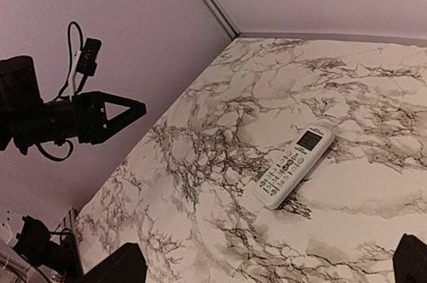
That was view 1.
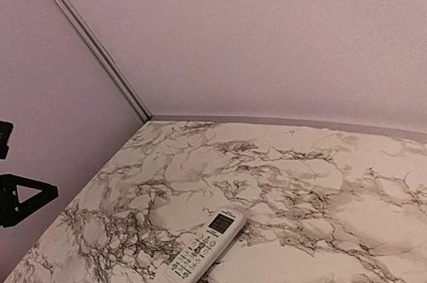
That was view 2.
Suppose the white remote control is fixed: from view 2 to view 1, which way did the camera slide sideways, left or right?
Left.
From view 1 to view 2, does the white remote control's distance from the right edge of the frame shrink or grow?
Grow.
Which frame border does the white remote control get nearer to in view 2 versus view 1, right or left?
Left.
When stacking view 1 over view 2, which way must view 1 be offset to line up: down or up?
Down.
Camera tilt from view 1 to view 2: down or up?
Up.
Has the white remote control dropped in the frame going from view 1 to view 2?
Yes.
